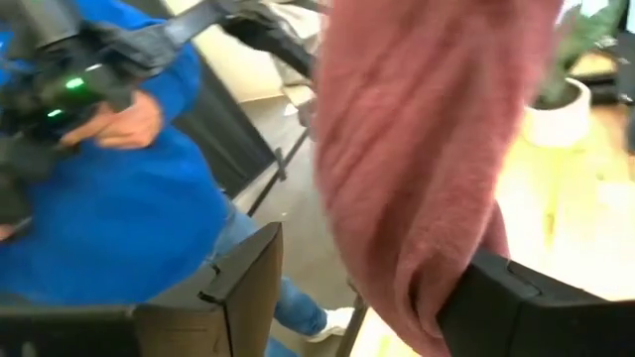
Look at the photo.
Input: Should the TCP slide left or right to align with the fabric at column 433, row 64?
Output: right
